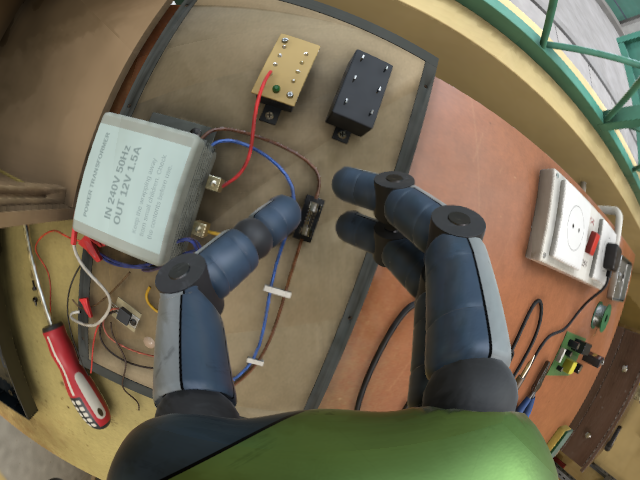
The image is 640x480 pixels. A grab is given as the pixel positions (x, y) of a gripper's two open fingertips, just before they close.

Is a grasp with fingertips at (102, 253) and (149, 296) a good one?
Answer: No

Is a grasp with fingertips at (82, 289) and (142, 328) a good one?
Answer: Yes

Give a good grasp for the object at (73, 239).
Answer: [[99, 292], [127, 315]]

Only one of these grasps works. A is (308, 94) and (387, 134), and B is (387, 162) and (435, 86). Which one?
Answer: A

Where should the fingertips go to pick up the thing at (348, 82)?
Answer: [[320, 85], [388, 115]]

